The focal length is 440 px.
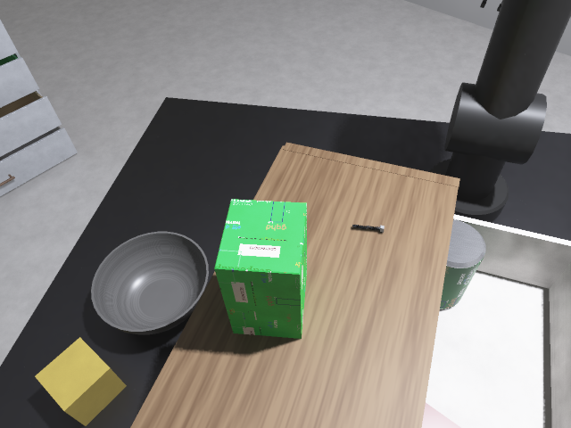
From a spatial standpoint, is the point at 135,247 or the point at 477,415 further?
the point at 135,247

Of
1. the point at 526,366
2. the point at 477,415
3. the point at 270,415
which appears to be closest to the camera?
the point at 270,415

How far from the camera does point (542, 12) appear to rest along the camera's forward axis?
1.593ft

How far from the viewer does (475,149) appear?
0.62m

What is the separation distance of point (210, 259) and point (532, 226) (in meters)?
0.52

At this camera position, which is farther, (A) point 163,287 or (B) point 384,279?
(A) point 163,287

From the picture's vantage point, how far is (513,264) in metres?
0.60

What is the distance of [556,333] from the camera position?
0.55m

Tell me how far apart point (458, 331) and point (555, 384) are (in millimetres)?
119

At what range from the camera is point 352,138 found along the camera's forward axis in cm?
85.9

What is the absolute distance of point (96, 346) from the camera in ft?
1.98

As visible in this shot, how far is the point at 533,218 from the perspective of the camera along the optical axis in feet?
2.35

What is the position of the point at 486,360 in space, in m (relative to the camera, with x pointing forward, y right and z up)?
(0.551, 0.252, -0.184)

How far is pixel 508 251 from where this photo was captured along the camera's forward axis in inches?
23.04

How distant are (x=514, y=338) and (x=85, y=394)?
0.53 m

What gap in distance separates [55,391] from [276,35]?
2.59 m

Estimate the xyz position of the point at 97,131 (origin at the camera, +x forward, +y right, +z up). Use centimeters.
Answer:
(218.7, -93.3, 41.0)
